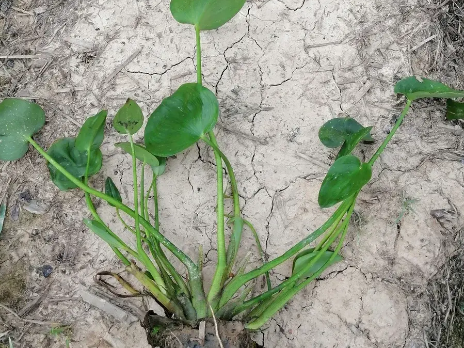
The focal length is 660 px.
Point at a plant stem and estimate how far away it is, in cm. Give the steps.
Position in the image: (220, 231)
Endpoints: (212, 133), (214, 308)
Size in pixels = √((214 − 212)² + (308 − 133)²) = 175 px
Real size ≈ 15.3 cm
Depth = focal length × real size ÷ size in pixels = 660 × 15.3 ÷ 175 = 57.7 cm
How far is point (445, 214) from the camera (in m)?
0.629
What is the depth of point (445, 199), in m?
0.636
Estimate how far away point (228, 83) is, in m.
0.660
